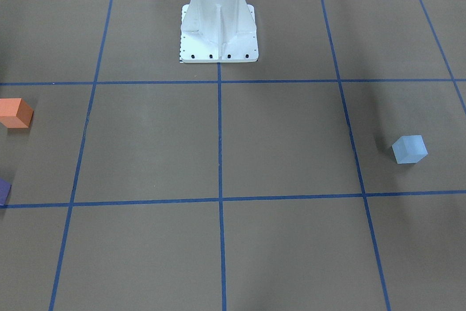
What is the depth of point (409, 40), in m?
1.120
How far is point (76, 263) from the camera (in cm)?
75.0
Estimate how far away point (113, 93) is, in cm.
96.1
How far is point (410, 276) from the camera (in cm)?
77.4
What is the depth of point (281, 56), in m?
1.062
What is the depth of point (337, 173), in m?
0.883
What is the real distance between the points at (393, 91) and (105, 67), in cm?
95.3
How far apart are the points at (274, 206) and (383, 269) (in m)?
0.317
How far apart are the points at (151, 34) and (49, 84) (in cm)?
36.9
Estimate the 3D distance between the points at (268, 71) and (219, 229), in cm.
55.2
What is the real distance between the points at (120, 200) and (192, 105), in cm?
35.3
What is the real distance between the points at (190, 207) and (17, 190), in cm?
46.6
